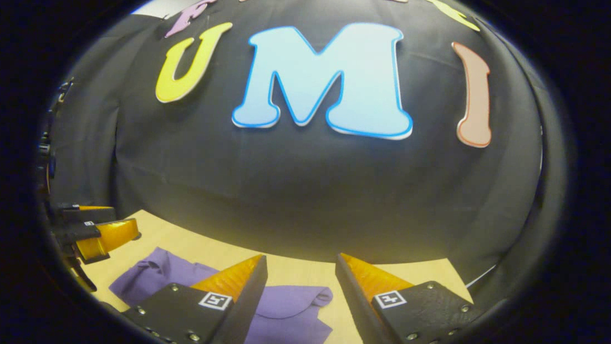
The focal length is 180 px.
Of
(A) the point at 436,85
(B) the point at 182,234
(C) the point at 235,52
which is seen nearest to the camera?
(A) the point at 436,85

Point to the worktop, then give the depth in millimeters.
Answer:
[424,268], 334 millimeters

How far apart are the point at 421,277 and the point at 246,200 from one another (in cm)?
49.3

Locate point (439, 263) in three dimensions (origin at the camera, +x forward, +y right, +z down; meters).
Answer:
(0.337, 0.389, 0.296)

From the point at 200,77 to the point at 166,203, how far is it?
0.456m

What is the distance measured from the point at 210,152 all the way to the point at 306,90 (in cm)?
26.5

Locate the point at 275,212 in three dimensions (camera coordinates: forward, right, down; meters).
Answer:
(0.371, -0.065, 0.098)

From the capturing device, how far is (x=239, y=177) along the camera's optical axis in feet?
1.207

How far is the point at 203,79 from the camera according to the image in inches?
13.77

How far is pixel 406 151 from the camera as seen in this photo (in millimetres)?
287

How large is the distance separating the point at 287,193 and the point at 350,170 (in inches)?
5.28

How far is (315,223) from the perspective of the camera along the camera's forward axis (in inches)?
14.23

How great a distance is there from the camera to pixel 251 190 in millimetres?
368

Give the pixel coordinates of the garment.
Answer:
(280, 320)

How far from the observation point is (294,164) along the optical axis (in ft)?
1.099

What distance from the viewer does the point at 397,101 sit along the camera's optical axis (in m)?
0.258

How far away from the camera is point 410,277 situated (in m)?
0.312

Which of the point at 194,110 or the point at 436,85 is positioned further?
the point at 194,110

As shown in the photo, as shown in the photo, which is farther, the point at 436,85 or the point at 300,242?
the point at 300,242
